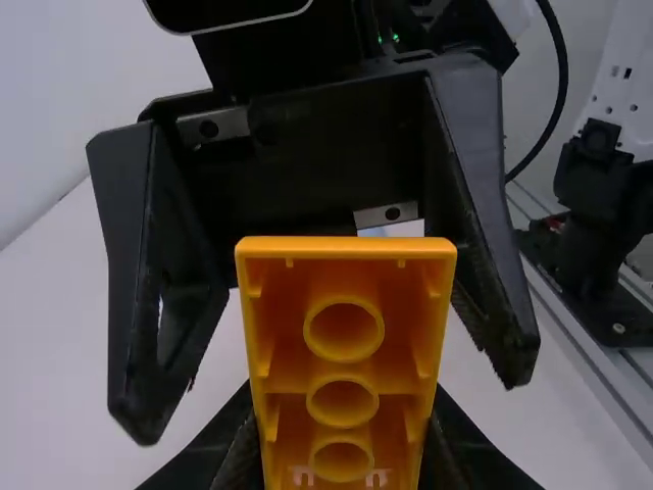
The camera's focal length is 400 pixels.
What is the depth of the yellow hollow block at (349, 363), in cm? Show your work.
Physical size ~ 3.0 cm
Opposite edges: (249, 363), (439, 363)
Apparent size = 439 - 249 = 190 px
Depth = focal length * physical size / apparent size = 400 * 3.0 / 190 = 6.3 cm
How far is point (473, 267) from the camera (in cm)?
8.5
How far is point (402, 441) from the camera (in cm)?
7.3
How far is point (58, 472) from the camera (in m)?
0.289
